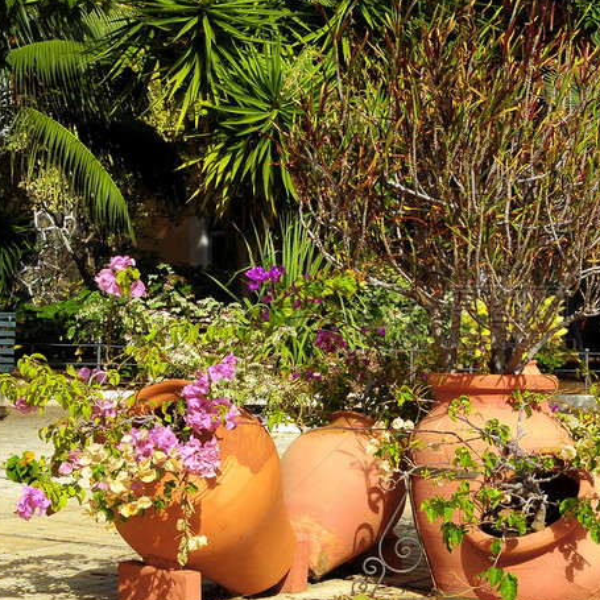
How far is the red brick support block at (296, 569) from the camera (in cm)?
572.7
